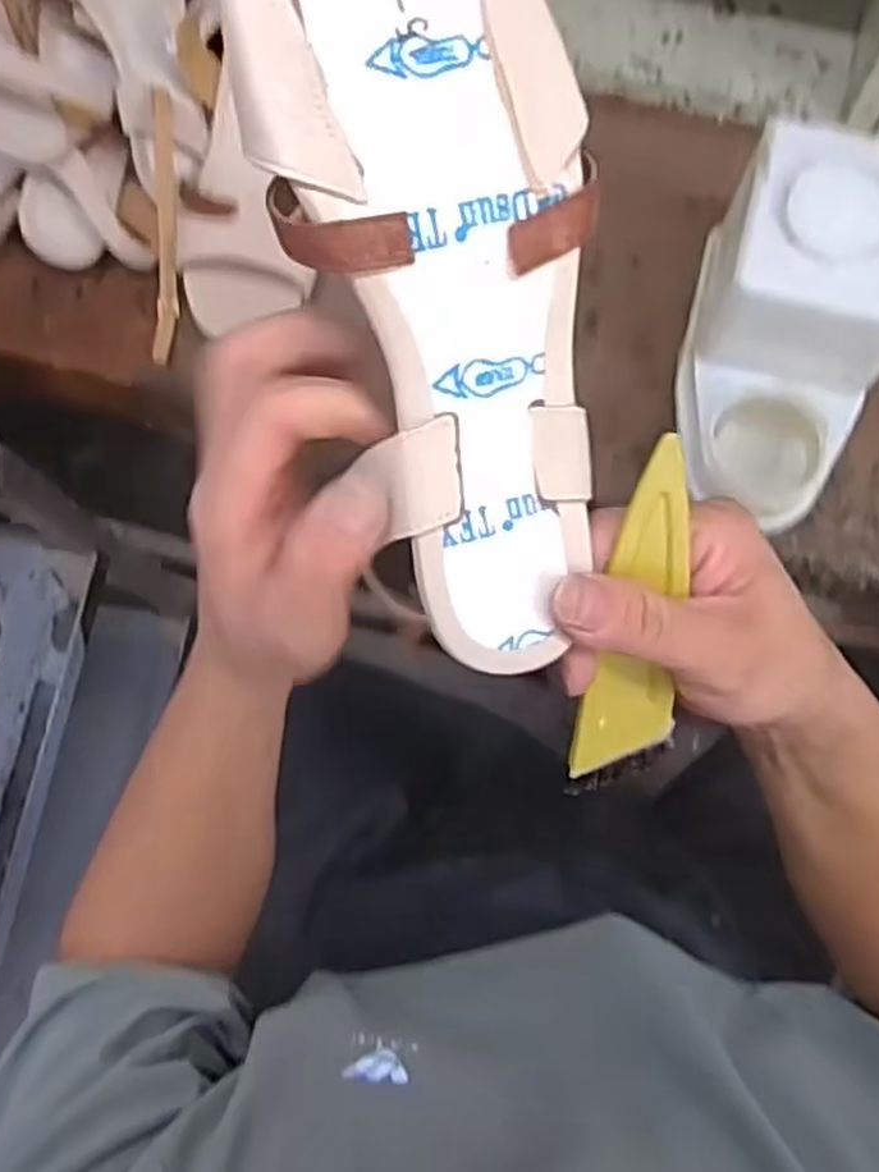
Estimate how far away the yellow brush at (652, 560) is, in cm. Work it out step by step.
Edges: (669, 432), (598, 785)
Real size across the line of sight ≈ 12.1 cm
Size in the image = √((669 - 598)² + (785 - 432)²) = 360 px
Focal length ≈ 900 px
Distance = focal length · real size / size in the image = 900 · 12.1 / 360 = 30.2 cm
